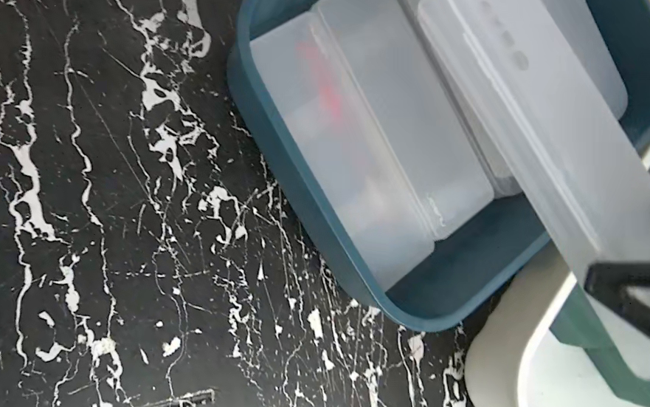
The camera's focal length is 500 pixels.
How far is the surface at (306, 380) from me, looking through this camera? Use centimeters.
It's about 37.0cm away.
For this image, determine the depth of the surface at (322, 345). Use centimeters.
Roughly 38.0cm.
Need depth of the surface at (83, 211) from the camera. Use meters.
It's about 0.303m away.
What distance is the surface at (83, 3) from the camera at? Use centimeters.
Depth: 31.9cm.
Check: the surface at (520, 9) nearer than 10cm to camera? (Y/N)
N
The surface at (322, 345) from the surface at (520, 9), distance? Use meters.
Straight line: 0.236m.
